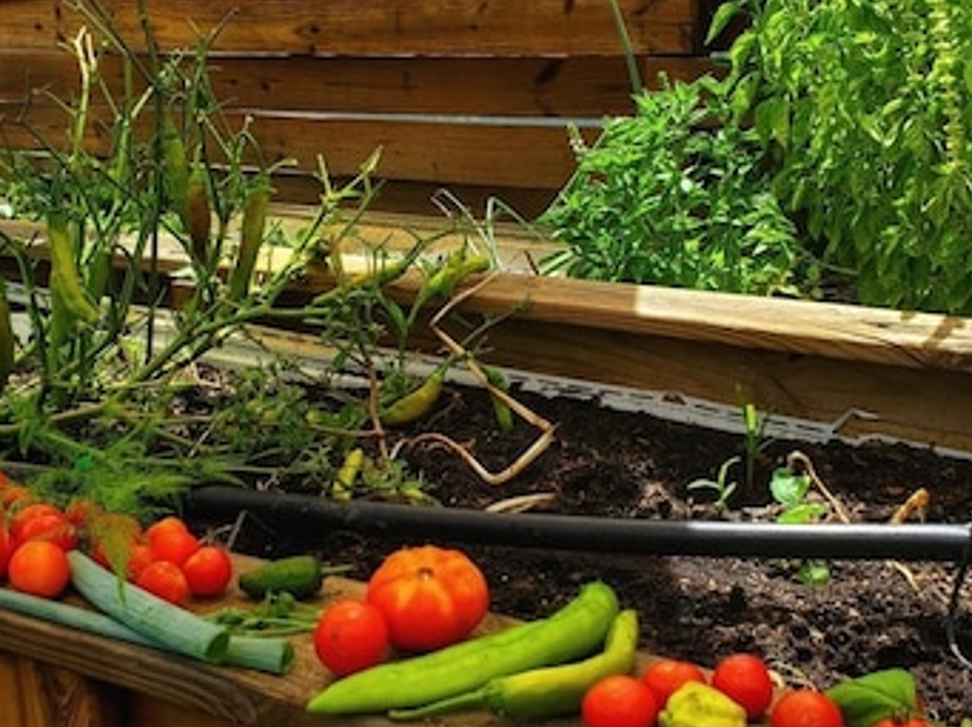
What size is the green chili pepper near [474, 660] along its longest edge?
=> 15.5 centimetres
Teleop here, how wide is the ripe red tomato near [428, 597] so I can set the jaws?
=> 6.1 centimetres
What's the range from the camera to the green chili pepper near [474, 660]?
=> 91.3 centimetres
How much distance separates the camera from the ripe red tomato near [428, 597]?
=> 93.7 centimetres
